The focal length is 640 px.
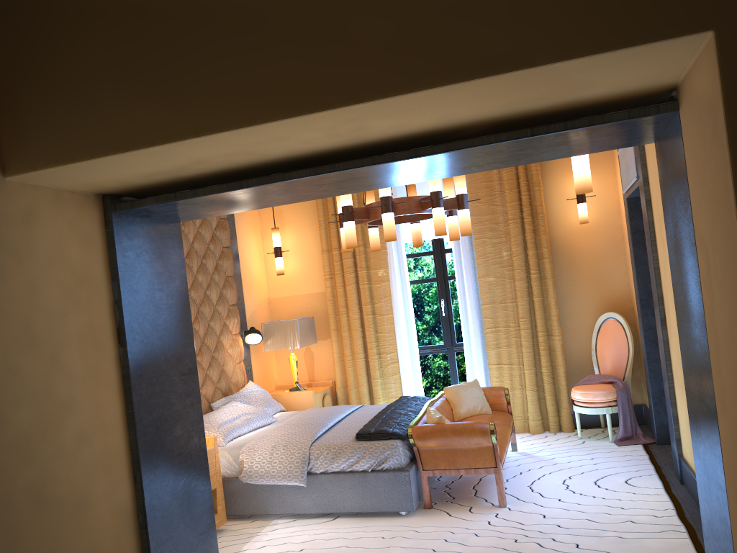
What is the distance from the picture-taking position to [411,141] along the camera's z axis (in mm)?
2665

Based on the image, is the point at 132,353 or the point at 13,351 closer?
the point at 13,351

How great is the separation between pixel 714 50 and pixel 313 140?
4.45ft

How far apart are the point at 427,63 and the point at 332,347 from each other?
5.20 metres

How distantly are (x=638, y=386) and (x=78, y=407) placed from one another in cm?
534

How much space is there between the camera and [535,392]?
20.9 feet

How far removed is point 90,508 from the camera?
2.69m

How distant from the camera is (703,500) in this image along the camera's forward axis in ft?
8.98

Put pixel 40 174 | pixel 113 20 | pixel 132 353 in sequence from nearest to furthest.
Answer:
pixel 113 20, pixel 40 174, pixel 132 353

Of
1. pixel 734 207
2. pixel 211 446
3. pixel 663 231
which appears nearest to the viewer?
pixel 734 207

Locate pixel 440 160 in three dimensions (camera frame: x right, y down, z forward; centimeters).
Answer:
(30, -54, 269)

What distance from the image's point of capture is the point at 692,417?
9.09 ft

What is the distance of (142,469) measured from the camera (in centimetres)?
298

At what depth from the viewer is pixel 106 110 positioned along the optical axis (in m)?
2.33

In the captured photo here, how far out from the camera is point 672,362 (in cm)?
447

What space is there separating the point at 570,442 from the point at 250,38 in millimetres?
4947

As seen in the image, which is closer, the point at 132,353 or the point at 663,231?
the point at 132,353

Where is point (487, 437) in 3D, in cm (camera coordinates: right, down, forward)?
(82, 102, 441)

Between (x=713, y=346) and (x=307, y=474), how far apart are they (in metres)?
3.16

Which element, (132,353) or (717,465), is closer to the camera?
(717,465)

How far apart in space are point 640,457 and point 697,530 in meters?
1.52

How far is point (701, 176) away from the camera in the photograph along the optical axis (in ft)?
6.92

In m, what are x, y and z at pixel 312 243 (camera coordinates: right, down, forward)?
(-0.64, -0.52, 7.24)
